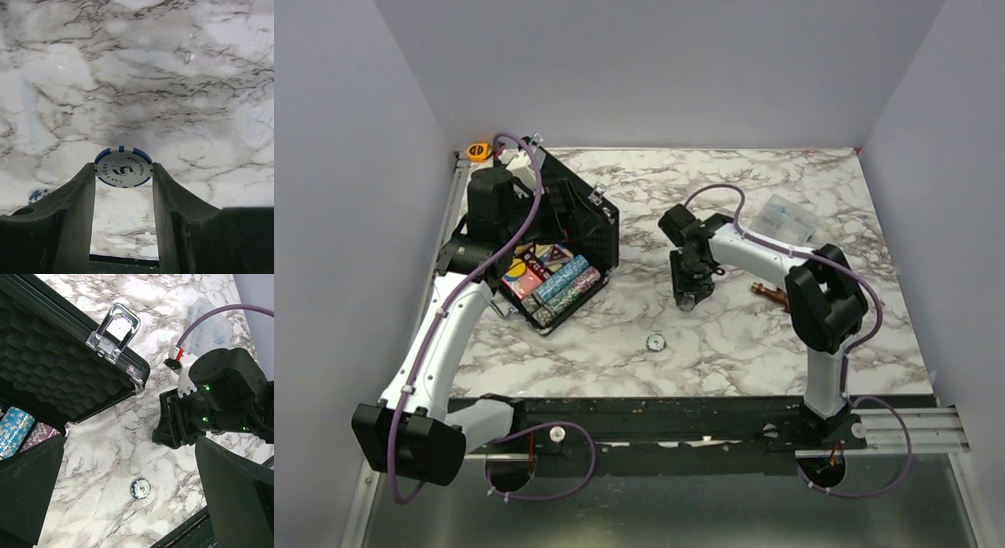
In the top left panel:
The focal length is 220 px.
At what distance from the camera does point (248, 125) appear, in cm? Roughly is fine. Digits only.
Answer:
15
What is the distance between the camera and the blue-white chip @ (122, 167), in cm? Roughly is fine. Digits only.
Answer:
14
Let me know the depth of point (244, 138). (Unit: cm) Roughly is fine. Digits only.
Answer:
16
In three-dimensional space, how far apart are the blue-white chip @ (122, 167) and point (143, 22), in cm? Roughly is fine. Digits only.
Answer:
8
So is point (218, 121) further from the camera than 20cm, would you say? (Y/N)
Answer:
N
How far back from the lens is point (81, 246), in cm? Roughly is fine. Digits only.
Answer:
9
